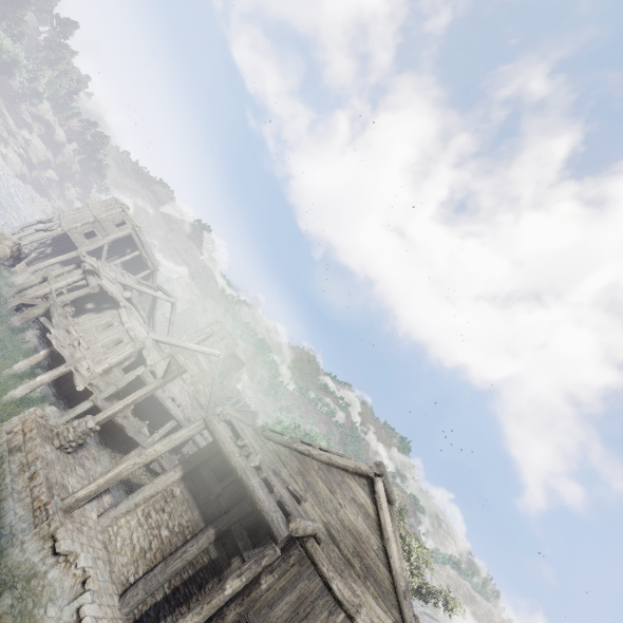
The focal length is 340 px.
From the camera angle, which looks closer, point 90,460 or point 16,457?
point 16,457

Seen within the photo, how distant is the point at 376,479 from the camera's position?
1162 centimetres

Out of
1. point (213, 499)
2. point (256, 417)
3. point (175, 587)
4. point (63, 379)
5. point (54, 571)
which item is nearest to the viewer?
point (54, 571)

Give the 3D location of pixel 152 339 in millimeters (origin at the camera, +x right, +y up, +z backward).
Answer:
(-9288, -1593, -19660)

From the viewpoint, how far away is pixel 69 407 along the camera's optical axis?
1724cm

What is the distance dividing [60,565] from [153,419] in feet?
42.3

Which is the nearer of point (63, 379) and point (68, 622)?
point (68, 622)

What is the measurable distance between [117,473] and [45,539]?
210 cm

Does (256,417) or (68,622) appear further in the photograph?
(256,417)

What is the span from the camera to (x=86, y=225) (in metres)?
31.2

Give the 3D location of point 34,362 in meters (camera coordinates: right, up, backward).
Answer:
(-13.08, -2.38, -15.88)

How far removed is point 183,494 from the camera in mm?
12131

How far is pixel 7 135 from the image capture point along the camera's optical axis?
7768 centimetres

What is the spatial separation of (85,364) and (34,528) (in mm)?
9468

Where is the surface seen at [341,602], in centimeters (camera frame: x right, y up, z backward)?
(85, -831, -988)

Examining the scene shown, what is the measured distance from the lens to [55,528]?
9277mm

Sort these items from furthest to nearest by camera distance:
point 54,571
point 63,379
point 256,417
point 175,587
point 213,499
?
point 256,417 > point 63,379 > point 213,499 > point 175,587 > point 54,571

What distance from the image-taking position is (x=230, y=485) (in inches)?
482

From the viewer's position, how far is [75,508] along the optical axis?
10166 millimetres

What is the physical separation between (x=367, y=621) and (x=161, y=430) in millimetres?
14619

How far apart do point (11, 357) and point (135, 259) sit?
22085 mm

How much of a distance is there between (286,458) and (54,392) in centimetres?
1274

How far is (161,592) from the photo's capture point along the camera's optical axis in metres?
10.3
